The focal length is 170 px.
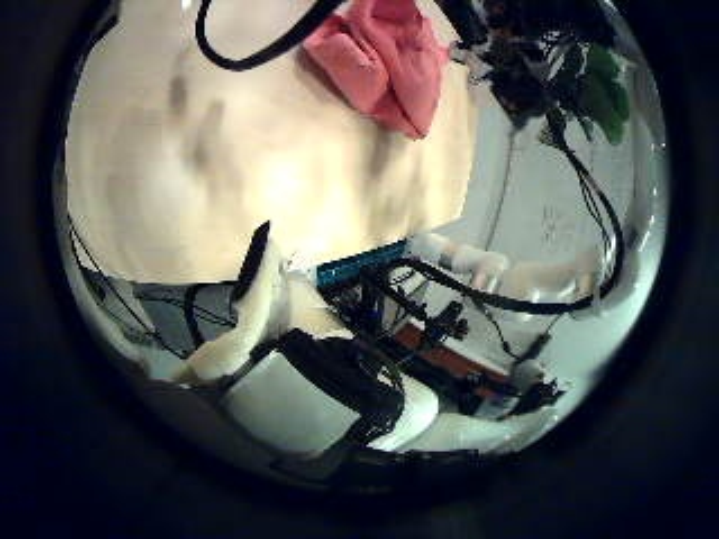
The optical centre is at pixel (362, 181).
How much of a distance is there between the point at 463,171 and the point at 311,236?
68.2cm

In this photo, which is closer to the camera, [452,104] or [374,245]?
[374,245]

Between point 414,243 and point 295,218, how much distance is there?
43.1 cm

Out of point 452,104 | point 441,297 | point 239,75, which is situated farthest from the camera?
point 441,297

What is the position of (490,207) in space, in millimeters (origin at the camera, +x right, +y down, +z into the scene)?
(905, 182, 1009)

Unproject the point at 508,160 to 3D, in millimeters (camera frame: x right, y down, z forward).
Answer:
(990, -145, 913)

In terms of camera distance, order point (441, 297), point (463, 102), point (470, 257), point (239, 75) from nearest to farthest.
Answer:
point (239, 75), point (470, 257), point (463, 102), point (441, 297)

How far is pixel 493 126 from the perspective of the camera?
975 mm

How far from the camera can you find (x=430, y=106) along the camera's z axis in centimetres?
28.6

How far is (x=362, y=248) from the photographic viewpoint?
1.127 feet

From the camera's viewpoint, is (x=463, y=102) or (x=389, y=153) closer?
(x=389, y=153)

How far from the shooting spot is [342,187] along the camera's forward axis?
0.914 ft

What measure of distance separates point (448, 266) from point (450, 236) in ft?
3.031

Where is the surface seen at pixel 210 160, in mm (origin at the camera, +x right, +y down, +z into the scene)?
(-171, -24, 149)

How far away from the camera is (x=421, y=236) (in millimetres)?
526

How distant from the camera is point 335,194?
0.273m

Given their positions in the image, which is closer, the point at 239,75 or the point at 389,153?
the point at 239,75

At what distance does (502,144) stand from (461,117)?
2.279ft

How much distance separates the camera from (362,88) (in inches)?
7.87

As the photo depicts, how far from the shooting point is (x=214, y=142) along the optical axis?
0.487ft

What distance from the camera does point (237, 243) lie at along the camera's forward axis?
0.183m

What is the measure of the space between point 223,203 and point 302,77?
0.188 metres

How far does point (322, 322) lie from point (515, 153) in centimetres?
133.2
